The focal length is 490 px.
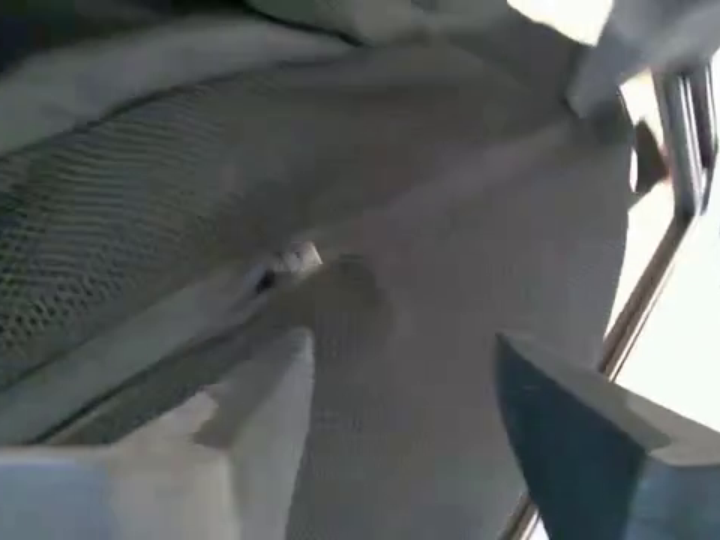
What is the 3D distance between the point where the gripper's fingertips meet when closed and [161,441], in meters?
0.061

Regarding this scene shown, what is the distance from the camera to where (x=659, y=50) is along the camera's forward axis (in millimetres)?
221

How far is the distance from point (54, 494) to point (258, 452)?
34 millimetres

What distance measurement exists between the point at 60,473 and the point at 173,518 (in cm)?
1.3

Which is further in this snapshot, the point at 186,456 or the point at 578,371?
the point at 578,371

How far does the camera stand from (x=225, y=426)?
2.48 inches

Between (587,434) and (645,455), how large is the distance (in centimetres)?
1.2

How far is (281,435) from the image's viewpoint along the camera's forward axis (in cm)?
7.7

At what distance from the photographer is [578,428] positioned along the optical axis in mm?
73

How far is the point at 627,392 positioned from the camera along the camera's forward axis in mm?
75

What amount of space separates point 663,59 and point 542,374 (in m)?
0.215

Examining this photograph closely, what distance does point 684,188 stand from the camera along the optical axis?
51.3cm

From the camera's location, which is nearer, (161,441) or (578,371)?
(161,441)

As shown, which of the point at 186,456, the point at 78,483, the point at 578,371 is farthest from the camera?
the point at 578,371

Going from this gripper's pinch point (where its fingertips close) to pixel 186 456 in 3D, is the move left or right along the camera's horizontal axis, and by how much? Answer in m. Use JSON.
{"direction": "left", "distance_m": 0.030}

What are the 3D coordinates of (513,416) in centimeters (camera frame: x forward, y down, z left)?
(9.5, 2.9, -3.0)

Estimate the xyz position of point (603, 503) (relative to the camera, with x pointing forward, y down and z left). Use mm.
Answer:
(67, 33, -34)

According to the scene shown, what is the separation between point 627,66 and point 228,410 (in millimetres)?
246

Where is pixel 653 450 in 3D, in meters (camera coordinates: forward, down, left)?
(0.059, 0.022, -0.036)

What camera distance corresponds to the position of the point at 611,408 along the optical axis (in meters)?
0.069

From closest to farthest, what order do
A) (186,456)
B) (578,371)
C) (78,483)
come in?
(78,483) → (186,456) → (578,371)

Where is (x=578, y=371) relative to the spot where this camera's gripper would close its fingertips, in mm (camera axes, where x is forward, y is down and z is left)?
(-26, -1, -27)

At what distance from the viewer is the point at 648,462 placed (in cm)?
5.8

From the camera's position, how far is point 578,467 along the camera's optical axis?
7.3cm
